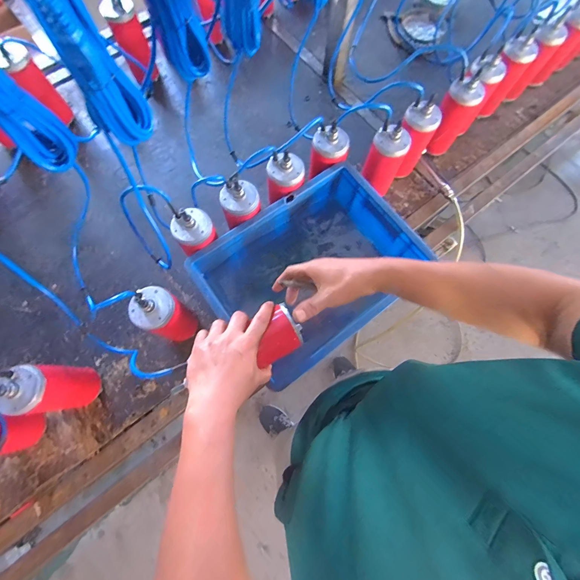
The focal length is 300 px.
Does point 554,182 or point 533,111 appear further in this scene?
point 554,182

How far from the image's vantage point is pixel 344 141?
615 millimetres

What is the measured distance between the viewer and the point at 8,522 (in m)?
0.56

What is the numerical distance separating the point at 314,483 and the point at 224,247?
1.412ft

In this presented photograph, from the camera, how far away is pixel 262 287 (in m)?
0.71

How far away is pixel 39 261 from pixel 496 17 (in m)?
1.26

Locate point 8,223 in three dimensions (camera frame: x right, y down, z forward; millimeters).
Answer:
(-674, -159, 723)

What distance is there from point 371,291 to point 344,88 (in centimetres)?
72.0

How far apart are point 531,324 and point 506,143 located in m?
0.71

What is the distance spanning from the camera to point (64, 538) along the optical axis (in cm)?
55.9

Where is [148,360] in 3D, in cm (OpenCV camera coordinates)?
(-30.1, 15.1, 64.3)

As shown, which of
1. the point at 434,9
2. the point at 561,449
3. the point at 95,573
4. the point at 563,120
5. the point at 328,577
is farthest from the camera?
the point at 563,120

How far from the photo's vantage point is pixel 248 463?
131.3 cm

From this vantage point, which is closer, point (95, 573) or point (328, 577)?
point (328, 577)

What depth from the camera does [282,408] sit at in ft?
4.33

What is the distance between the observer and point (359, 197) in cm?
65.0

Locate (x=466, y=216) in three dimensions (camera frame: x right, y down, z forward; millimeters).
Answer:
(446, -185, 763)

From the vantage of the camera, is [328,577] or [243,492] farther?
[243,492]

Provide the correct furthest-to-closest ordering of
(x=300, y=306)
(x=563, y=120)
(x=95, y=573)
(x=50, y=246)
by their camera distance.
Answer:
(x=563, y=120)
(x=95, y=573)
(x=50, y=246)
(x=300, y=306)

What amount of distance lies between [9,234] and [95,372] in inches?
16.03

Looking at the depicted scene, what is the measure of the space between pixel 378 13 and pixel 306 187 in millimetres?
764

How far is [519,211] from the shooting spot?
64.00 inches

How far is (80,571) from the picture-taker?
1148 mm
